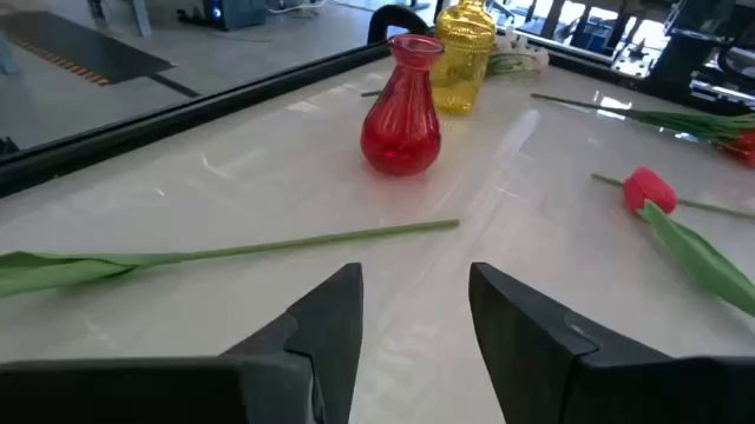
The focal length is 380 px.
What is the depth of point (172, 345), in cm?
19.4
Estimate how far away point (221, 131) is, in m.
0.35
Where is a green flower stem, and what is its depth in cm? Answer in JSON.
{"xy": [706, 206], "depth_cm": 35.1}
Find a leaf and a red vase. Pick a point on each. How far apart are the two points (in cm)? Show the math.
Leaf: pixel (711, 270), depth ≈ 26.7 cm
Red vase: pixel (399, 128), depth ≈ 29.1 cm
Difference in the image plane ≈ 24.4 cm
Depth difference = 29.1 − 26.7 = 2.4 cm
Total distance = √(difference in the image plane² + depth difference²) = √(24.4² + 2.4²) = 24.5 cm
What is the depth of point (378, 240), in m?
0.27
